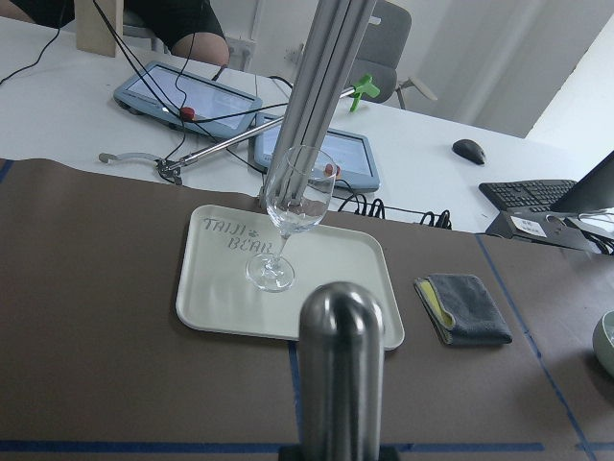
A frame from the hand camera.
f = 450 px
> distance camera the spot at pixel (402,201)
107.3 cm
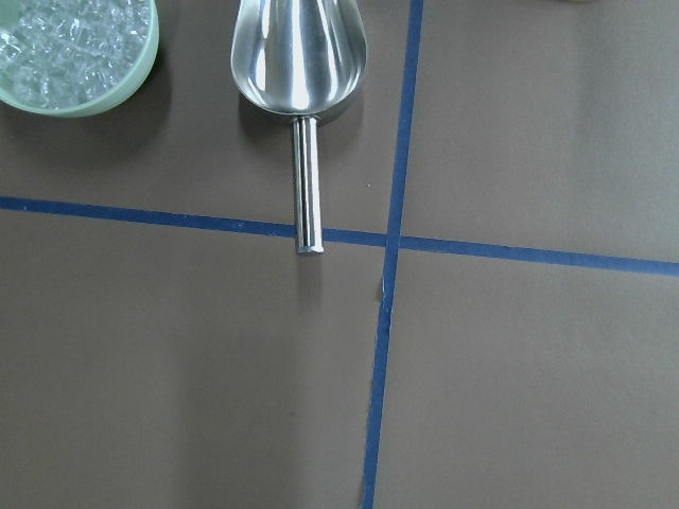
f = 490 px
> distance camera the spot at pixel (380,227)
37.9 cm
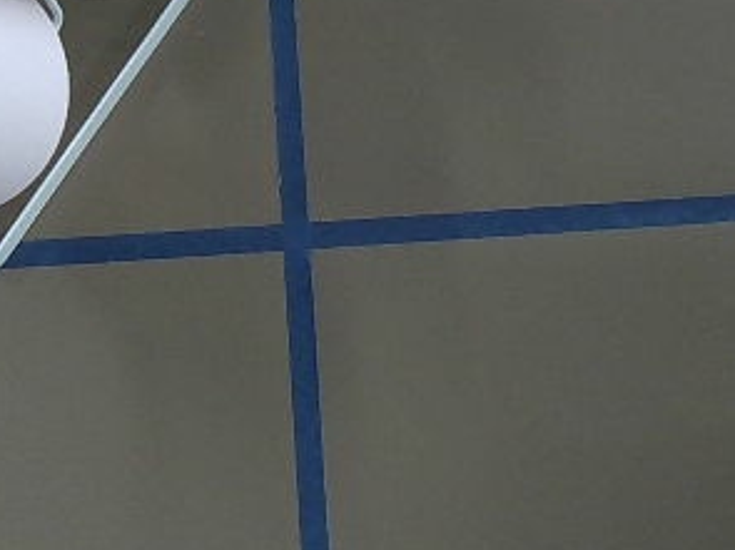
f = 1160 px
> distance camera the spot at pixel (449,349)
42.5 cm
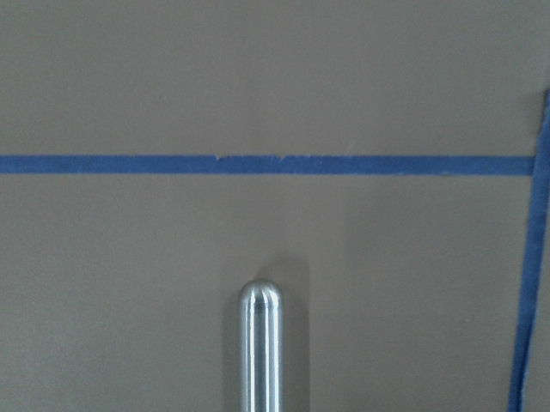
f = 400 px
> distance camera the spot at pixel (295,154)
20.8 cm
